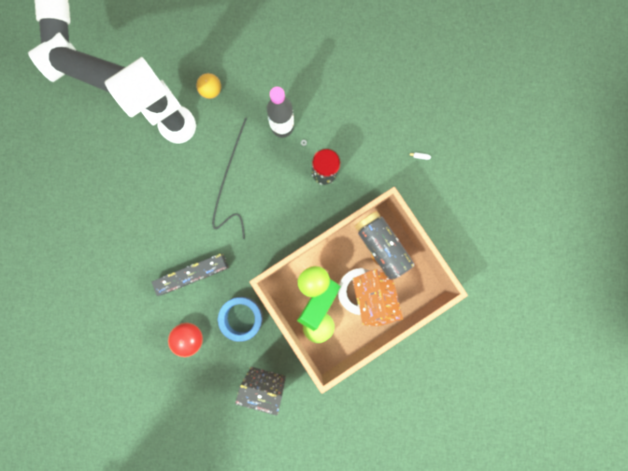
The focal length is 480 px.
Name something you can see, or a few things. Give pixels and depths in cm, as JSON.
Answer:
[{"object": "box", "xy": [190, 275], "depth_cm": 116.3}, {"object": "jar", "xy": [384, 246], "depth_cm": 107.4}]

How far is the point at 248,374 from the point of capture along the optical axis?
3.633ft

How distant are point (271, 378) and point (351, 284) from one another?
30.3 centimetres

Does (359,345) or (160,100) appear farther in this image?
(359,345)

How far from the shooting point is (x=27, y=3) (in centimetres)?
125.2

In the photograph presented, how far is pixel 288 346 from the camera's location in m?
1.201

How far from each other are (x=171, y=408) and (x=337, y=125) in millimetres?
832

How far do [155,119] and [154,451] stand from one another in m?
0.804

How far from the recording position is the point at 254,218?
1.222m

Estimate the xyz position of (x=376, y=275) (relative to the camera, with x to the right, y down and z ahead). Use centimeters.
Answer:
(14.0, 8.9, 107.6)

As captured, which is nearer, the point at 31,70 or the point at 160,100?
the point at 160,100

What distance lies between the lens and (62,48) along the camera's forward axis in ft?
3.067

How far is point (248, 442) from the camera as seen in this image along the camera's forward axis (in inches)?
46.55

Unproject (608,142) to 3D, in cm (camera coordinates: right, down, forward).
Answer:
(76.6, -24.2, 125.1)

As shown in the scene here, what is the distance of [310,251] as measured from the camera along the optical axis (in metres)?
1.215

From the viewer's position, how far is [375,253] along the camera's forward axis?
1.089 m

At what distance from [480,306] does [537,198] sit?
12.48 inches

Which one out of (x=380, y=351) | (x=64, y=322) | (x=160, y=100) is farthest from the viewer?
(x=64, y=322)
